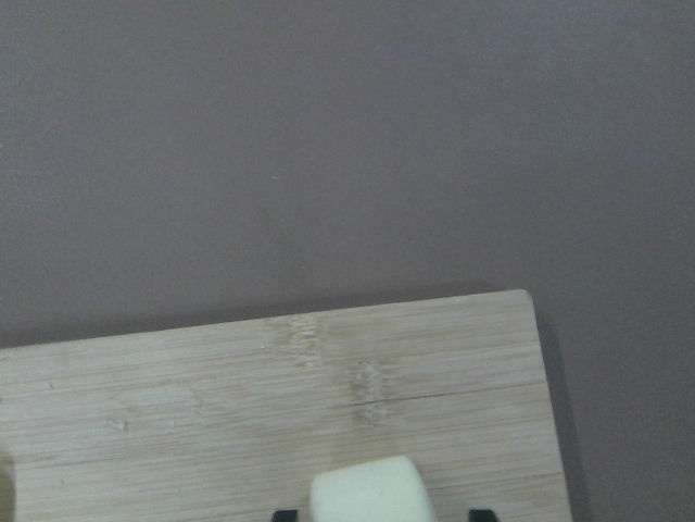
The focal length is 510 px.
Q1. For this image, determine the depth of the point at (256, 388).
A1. Depth: 17.5 cm.

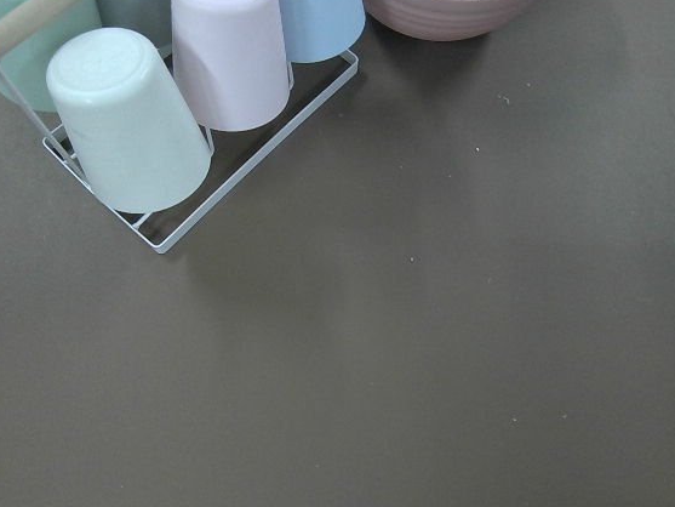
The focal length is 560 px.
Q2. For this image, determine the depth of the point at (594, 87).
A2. Depth: 43.4 cm.

